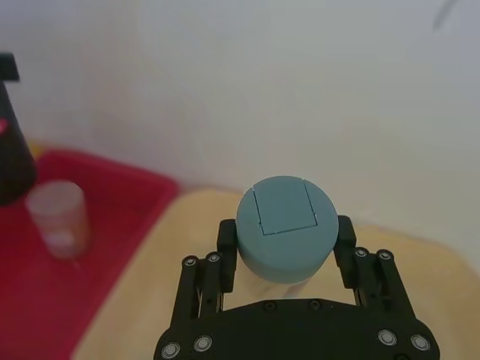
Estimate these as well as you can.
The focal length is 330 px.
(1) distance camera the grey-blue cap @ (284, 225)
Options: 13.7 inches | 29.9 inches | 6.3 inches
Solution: 6.3 inches
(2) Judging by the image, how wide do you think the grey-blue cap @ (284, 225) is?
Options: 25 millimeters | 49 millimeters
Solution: 49 millimeters
